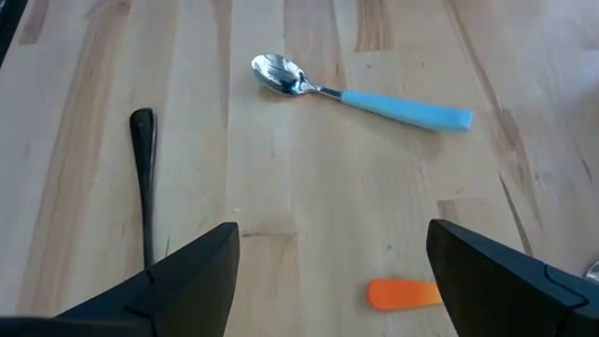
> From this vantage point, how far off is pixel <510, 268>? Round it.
Depth: 0.08 m.
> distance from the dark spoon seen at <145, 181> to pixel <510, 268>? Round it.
It comes to 0.22 m.
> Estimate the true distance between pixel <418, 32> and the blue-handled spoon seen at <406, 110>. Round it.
0.09 m
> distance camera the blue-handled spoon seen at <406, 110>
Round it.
Roughly 0.25 m.
